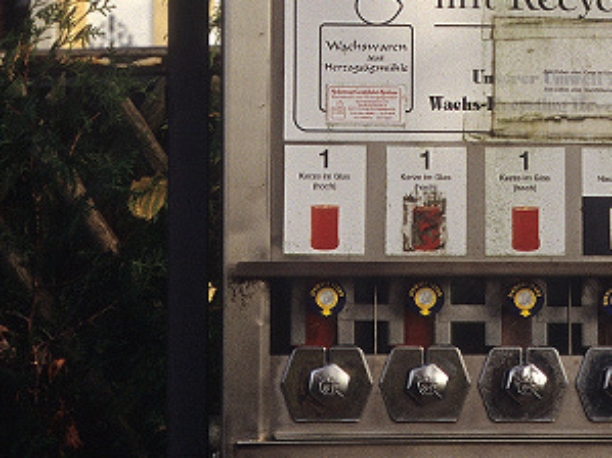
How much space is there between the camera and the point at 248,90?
2743 millimetres

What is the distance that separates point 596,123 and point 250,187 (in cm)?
70

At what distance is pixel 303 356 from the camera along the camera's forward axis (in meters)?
2.78

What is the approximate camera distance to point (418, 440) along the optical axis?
9.12 feet

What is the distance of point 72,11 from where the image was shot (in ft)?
12.8

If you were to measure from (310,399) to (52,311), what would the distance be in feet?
4.23

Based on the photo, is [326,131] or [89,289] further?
[89,289]

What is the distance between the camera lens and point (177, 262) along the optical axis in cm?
288

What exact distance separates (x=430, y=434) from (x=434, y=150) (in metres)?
0.56

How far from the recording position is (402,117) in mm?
2741

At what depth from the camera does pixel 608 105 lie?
2765 millimetres

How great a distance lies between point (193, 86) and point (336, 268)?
1.63 feet

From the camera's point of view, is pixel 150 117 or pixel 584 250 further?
pixel 150 117

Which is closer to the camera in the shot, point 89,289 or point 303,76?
point 303,76

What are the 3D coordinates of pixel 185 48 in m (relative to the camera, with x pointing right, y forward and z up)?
(-0.25, 2.87, 0.37)

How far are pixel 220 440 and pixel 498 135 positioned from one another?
32.4 inches

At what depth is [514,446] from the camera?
2792 millimetres

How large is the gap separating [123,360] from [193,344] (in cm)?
100

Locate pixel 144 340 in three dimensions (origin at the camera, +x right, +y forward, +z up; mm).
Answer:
(-435, 3836, -300)

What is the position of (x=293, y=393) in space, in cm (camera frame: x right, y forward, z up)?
(-2, 278, -32)

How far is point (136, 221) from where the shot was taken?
3875mm
